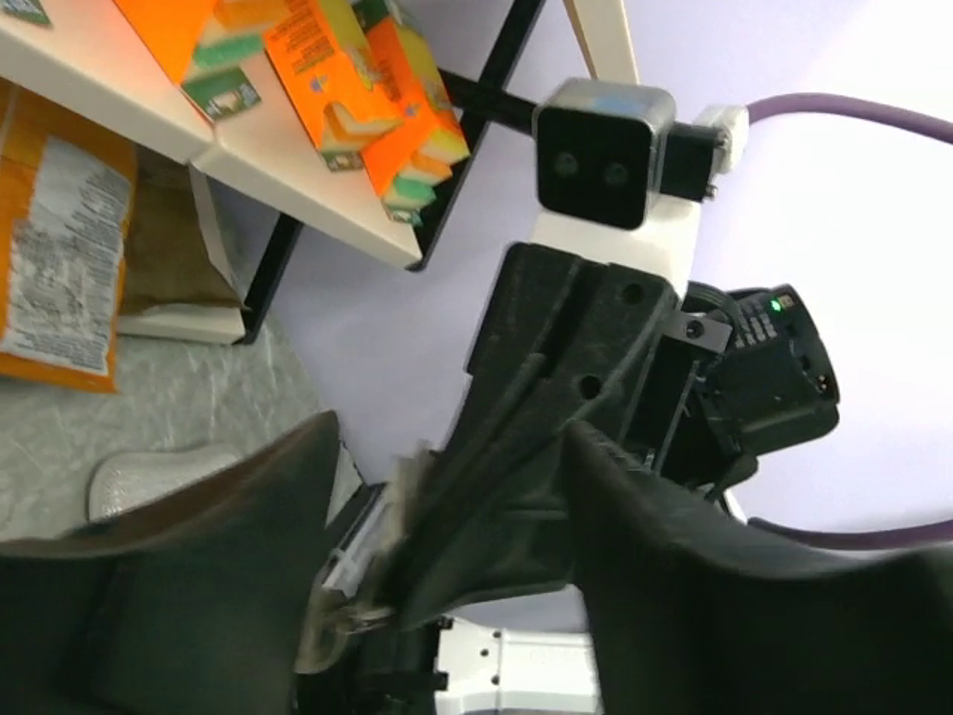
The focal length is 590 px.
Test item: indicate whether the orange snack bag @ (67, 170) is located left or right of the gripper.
left
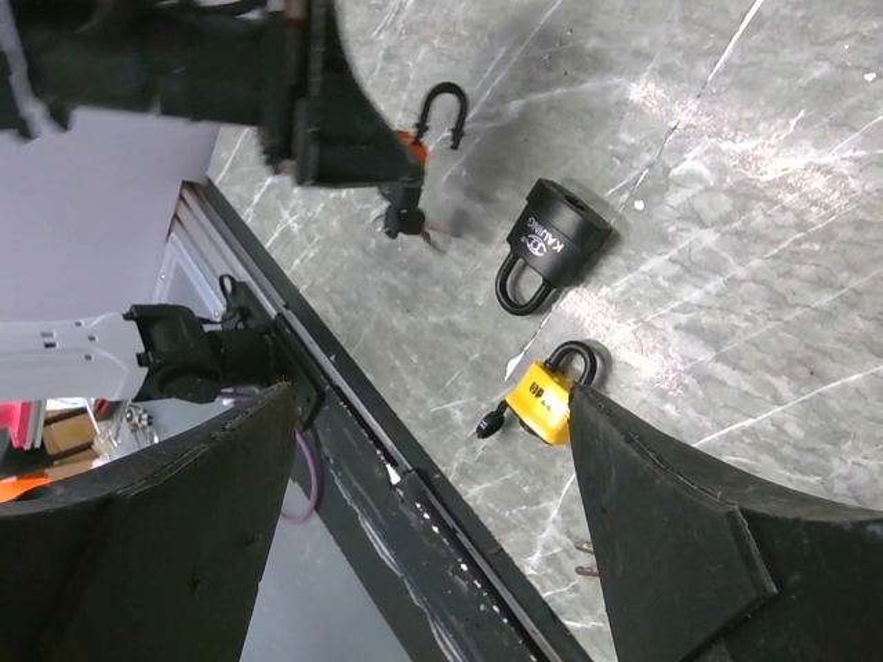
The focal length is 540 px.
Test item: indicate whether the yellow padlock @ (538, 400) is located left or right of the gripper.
right
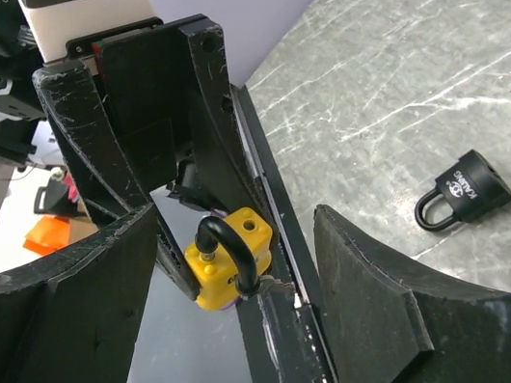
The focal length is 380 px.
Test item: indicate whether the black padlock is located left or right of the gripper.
right
